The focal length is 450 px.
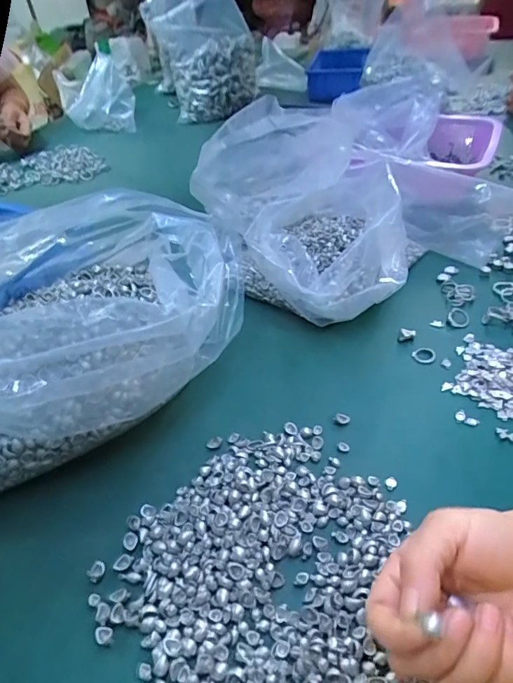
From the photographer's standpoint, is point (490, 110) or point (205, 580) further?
point (490, 110)

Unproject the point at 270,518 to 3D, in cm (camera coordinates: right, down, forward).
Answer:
(1.1, 13.7, 34.9)

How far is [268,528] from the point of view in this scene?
34.3 centimetres

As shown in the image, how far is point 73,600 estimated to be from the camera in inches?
12.71

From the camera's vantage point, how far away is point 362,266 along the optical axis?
50.8 centimetres

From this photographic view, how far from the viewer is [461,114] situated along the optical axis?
0.890m

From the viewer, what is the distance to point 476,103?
856 mm

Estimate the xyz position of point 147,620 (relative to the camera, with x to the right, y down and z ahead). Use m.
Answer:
(-0.073, 0.188, 0.304)

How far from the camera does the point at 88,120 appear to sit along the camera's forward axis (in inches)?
44.87

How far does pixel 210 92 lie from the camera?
117.6cm

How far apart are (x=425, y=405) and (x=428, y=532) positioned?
0.654 ft

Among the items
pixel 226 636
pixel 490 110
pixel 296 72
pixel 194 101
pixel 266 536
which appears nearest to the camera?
pixel 226 636

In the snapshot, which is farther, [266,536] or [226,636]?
[266,536]

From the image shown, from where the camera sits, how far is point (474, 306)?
511mm

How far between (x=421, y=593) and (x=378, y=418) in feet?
0.677

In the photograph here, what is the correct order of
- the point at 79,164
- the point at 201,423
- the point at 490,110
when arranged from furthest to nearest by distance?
the point at 79,164 → the point at 490,110 → the point at 201,423

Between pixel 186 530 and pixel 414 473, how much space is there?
0.190m

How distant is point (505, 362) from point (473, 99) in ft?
2.170

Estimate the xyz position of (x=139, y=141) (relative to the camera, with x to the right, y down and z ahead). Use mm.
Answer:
(-288, -491, 1109)

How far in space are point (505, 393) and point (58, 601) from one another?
40.9 centimetres

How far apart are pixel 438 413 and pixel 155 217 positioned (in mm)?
319

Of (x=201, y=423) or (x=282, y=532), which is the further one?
(x=201, y=423)

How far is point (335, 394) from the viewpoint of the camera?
0.443 metres
